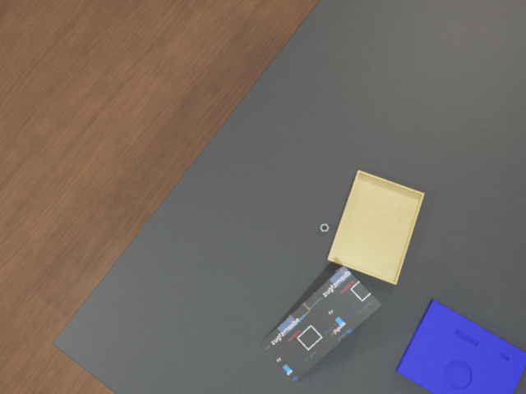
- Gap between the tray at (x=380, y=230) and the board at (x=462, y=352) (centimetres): 6.1
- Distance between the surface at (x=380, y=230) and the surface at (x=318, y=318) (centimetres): 18.2
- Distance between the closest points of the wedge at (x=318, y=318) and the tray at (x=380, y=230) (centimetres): 0.9
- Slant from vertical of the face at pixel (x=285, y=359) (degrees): 67
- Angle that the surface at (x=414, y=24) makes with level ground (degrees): 0
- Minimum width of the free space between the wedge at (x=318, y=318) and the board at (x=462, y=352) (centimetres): 7.7
